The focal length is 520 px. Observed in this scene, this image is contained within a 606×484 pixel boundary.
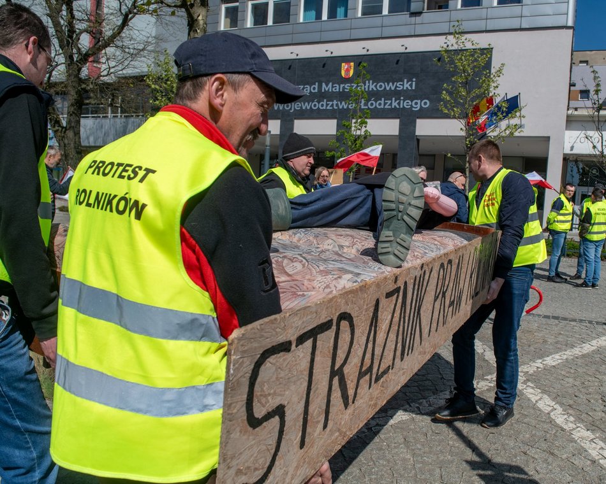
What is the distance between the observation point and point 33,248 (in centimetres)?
183

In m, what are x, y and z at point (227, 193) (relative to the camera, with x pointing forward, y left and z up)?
(1.15, 0.17, 0.11)

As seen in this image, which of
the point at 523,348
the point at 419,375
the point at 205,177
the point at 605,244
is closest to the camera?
the point at 205,177

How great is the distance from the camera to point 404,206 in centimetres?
237

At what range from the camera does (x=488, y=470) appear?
3.30m

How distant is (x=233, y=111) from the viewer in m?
1.44

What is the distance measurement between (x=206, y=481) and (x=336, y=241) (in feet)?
5.08

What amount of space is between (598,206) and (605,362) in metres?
6.54

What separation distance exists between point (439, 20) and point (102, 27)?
13.8 metres

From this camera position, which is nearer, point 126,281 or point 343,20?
point 126,281

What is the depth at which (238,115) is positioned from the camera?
144 cm

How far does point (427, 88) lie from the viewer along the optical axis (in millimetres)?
22656

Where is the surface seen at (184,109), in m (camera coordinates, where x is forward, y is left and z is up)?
(1.39, 0.32, 0.35)

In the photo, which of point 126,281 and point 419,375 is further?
point 419,375

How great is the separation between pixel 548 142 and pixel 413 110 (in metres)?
5.80

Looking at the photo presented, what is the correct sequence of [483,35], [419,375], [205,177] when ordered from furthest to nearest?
1. [483,35]
2. [419,375]
3. [205,177]

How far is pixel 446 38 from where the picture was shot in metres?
20.9

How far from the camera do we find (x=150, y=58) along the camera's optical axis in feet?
73.5

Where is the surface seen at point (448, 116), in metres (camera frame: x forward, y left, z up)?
(22.25, -6.25, 5.37)

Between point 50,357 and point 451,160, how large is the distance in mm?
26424

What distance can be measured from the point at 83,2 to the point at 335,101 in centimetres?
1356

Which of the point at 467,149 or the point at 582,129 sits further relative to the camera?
the point at 582,129

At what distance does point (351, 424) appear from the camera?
168 cm
